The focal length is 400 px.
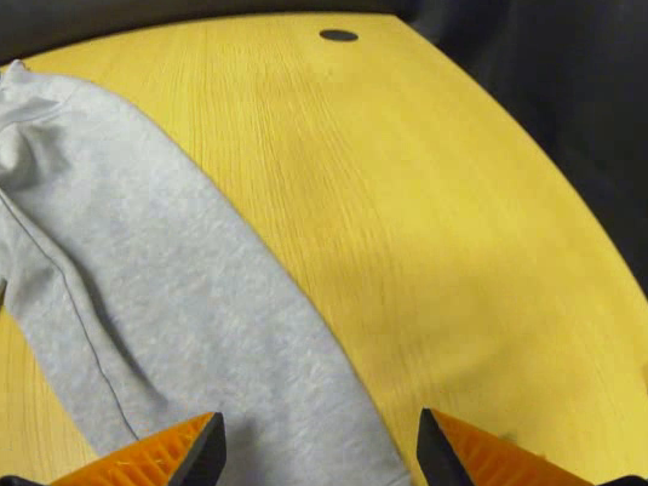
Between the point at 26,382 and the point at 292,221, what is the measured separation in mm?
182

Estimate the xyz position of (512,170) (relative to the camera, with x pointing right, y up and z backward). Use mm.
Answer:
(149, 66, -276)

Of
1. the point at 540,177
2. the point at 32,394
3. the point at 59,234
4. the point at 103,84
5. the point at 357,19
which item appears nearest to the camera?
the point at 32,394

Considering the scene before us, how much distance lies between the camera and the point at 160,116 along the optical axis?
286 mm

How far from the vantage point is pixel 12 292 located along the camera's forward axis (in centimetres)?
15.5

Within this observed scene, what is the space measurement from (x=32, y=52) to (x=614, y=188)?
0.932m

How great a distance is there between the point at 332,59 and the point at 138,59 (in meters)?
0.228

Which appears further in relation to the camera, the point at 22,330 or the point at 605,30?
the point at 605,30

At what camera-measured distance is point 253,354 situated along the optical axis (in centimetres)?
16.6

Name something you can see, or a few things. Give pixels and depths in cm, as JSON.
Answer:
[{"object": "garment", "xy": [131, 296], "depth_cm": 17.6}]

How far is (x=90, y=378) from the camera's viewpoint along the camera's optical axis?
0.476 ft

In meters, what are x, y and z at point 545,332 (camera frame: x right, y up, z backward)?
(0.124, -0.056, -0.186)

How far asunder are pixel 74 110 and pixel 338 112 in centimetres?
22.9

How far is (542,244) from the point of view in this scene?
0.228 m

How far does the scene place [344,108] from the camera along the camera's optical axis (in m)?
0.310

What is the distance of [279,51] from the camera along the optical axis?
0.388 metres

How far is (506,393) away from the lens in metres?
0.163
